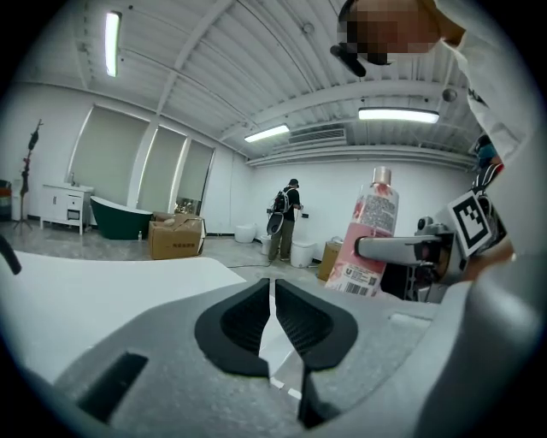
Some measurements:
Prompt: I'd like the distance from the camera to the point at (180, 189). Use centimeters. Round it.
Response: 295 centimeters

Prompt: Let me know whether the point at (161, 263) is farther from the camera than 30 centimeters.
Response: yes

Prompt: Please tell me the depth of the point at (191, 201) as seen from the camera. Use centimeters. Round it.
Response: 325 centimeters

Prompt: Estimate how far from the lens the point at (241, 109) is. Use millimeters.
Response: 2133 millimeters

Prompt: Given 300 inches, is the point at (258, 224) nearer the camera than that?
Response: yes

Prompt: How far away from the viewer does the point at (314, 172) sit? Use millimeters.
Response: 3183 millimeters

